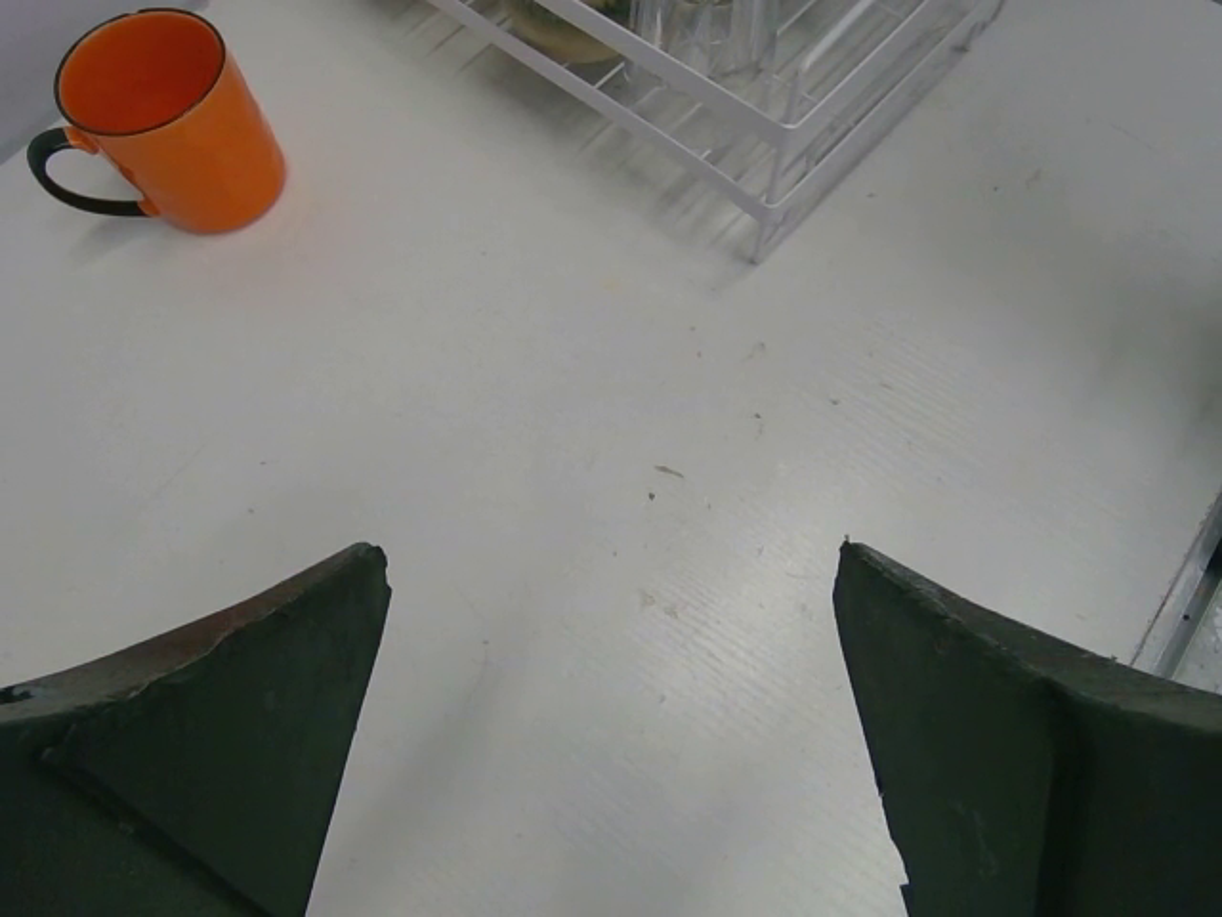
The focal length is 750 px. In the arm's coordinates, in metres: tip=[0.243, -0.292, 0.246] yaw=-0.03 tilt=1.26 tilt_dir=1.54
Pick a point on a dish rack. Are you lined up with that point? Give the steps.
Dish rack: pixel (774, 142)
Going straight down, the gripper lands at: (623, 681)
Gap right in the picture ≈ 0.070 m
Gap up in the picture ≈ 0.226 m
Picture right, in the arm's axes = (cos(yaw), sin(yaw)) = (cos(-0.03), sin(-0.03)) = (1.000, -0.030)
Picture up, in the arm's axes = (-sin(yaw), cos(yaw)) = (0.030, 1.000)
Move = gap right × picture right + gap up × picture up = 0.070 × (1.000, -0.030) + 0.226 × (0.030, 1.000) = (0.077, 0.224) m
New position = tip + move = (0.243, -0.292) + (0.077, 0.224) = (0.320, -0.068) m
Distance to move = √(0.077² + 0.224²) = 0.237 m
Lined up (within 0.02 m)? 0.237 ≥ 0.02, so no
